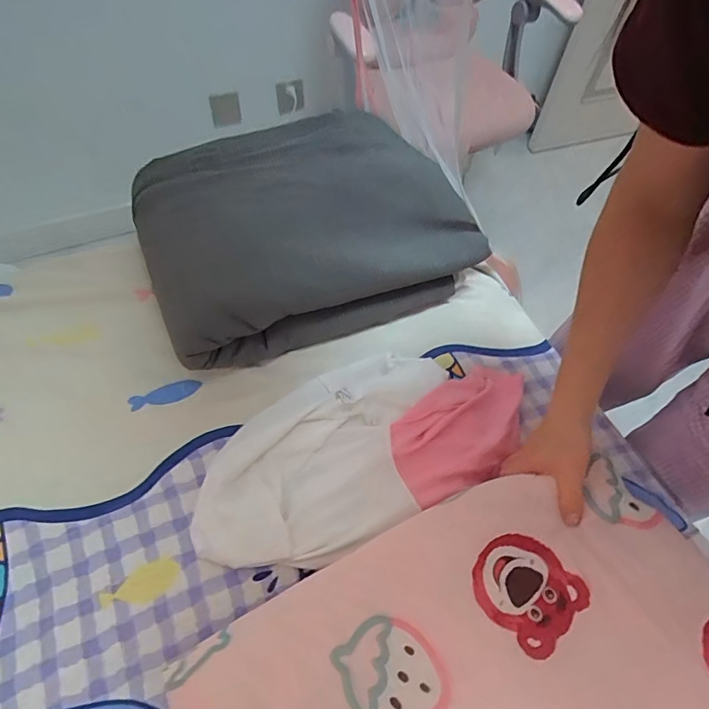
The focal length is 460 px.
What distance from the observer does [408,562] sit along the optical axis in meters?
0.450

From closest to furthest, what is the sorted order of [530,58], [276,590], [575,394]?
1. [575,394]
2. [276,590]
3. [530,58]

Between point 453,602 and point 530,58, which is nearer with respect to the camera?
point 453,602

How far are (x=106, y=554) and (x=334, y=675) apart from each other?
0.289 m

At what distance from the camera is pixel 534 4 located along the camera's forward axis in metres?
1.119

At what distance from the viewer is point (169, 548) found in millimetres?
524

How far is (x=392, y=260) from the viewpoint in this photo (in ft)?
2.082

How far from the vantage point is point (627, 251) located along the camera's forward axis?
0.414 metres

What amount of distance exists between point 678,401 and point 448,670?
0.467 meters

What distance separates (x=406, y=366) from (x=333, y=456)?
0.523 feet

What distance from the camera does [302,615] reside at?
42.7 centimetres

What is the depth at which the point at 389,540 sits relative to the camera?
469mm

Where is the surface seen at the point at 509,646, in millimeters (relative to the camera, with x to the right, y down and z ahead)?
(138, 260, 412)

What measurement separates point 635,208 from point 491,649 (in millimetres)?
405

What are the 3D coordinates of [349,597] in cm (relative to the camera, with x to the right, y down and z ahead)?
(-0.5, 22.8, 43.4)

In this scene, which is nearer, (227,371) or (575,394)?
(575,394)

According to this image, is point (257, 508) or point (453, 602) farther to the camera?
point (257, 508)

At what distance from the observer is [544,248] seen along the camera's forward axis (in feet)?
6.747

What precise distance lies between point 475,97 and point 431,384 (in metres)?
0.942

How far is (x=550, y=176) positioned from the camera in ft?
6.371

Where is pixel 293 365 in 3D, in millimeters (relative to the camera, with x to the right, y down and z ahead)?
(-86, 15, 661)

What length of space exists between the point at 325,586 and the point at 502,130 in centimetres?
129.2

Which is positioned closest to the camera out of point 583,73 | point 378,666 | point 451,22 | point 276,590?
point 378,666
